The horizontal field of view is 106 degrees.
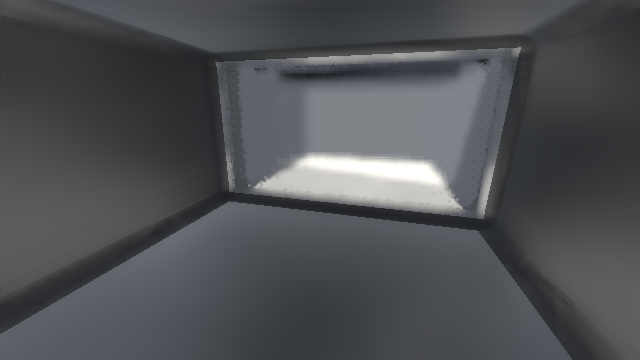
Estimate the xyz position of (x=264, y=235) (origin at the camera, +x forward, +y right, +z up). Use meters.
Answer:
(0.178, -0.041, -0.041)

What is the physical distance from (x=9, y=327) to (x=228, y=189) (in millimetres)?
161

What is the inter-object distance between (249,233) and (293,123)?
101 millimetres

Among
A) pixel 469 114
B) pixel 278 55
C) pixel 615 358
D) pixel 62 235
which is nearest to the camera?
pixel 615 358

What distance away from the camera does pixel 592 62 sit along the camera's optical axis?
0.355 ft

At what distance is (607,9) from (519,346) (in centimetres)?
14.2

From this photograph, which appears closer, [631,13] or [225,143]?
[631,13]

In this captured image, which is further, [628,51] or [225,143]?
[225,143]

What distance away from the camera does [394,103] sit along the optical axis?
0.621 ft

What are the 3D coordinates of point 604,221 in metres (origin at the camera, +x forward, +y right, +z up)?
(0.096, 0.113, -0.016)

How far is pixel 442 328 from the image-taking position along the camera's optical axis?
0.340 ft

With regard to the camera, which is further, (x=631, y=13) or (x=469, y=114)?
(x=469, y=114)

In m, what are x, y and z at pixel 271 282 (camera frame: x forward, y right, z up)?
(0.130, -0.026, -0.055)

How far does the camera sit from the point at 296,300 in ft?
0.39

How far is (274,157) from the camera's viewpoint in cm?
22.9

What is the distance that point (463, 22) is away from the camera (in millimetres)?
132

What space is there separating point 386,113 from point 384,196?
7.0 cm

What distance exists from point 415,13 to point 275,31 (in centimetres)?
8.1

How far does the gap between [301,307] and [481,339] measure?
0.08 metres

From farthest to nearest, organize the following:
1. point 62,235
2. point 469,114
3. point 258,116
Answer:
point 258,116, point 469,114, point 62,235

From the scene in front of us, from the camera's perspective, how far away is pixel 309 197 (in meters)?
0.23

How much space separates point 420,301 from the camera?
0.12 m

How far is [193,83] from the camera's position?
0.20 meters
